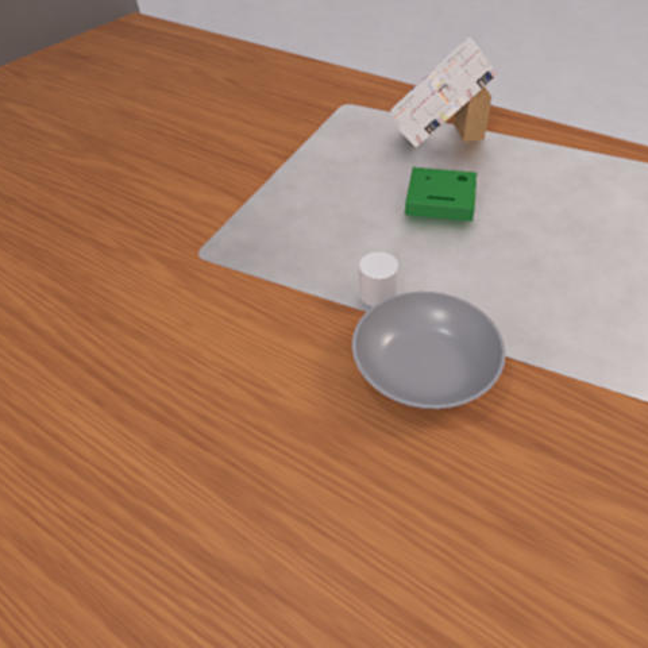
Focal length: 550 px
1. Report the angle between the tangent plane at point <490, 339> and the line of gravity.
around 33°
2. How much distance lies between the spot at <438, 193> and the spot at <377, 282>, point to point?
around 0.194 meters
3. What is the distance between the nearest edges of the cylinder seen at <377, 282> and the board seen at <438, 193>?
around 0.123 meters
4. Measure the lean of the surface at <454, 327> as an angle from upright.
around 52°
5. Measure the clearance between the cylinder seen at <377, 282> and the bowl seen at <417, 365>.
around 0.019 meters
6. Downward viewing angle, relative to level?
around 48°
